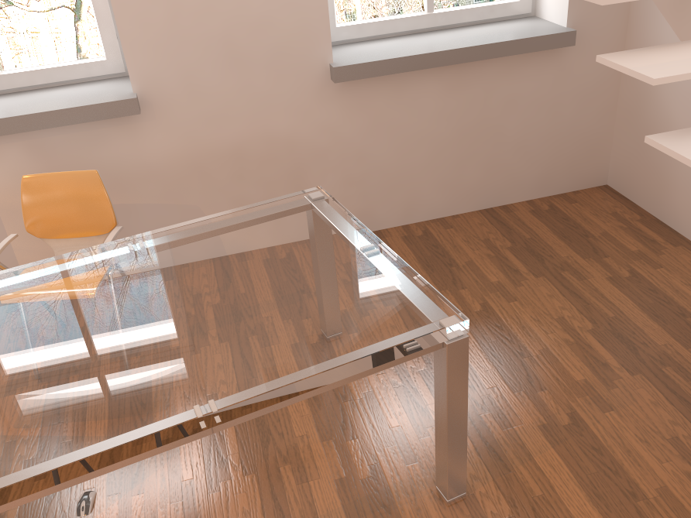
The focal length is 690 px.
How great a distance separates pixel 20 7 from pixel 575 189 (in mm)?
3991

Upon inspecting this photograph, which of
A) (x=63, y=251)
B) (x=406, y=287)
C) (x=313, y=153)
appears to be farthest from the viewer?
(x=313, y=153)

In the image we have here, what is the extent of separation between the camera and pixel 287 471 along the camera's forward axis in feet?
8.21

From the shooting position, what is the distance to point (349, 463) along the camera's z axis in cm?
251

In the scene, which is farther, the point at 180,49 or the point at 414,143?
the point at 414,143

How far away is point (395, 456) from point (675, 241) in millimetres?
2101

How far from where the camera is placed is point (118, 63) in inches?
139

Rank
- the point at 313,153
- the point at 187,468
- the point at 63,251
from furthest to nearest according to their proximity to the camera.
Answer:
the point at 313,153 > the point at 63,251 > the point at 187,468

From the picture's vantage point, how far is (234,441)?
2.65 m

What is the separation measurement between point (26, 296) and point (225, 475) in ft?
3.08

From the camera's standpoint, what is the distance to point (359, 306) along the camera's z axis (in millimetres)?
2065

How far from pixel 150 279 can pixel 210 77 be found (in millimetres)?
1428

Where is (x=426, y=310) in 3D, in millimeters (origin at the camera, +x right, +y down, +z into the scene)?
(238, 151, 2019)

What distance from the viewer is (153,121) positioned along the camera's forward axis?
3.40m

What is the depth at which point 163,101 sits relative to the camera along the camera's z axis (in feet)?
11.0

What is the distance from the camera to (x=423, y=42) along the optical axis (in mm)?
3699

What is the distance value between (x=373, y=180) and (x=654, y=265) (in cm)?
154

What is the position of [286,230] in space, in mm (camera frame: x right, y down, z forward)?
(-217, -105, 2519)

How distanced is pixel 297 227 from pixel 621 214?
2.28 metres

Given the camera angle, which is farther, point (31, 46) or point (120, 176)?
point (31, 46)

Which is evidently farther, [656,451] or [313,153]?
[313,153]

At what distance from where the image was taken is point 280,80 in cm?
346

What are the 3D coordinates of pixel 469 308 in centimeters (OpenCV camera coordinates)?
(59, 24, 329)
